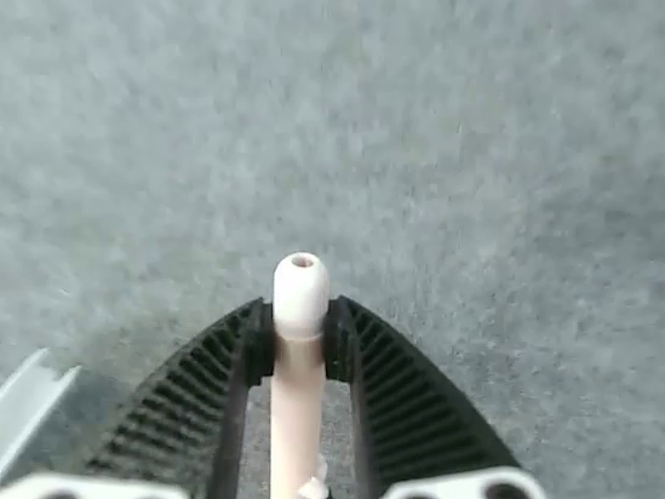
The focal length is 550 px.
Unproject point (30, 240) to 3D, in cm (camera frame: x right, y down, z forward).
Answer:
(-15.9, -0.5, 29.3)

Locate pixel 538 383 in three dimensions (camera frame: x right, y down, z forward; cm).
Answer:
(8.4, 5.4, 22.6)

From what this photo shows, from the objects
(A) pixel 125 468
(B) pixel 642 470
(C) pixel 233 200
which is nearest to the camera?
(A) pixel 125 468

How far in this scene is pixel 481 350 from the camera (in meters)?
0.232

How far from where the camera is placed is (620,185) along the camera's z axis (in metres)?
0.218

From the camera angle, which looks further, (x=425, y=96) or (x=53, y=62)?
(x=53, y=62)

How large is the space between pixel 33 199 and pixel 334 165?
165mm

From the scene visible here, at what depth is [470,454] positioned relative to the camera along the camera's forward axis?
0.086 meters

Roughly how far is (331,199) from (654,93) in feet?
0.446

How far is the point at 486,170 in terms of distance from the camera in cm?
23.1

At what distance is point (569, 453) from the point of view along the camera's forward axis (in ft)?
0.730

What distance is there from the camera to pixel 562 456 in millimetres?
223

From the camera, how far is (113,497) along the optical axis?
74 mm

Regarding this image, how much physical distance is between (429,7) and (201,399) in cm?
20.1

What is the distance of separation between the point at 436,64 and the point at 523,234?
0.267 ft

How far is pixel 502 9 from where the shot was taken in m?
0.230

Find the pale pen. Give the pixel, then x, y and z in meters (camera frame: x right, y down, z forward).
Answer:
[299, 282], at (-0.008, 0.008, 0.128)

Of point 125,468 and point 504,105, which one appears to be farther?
point 504,105
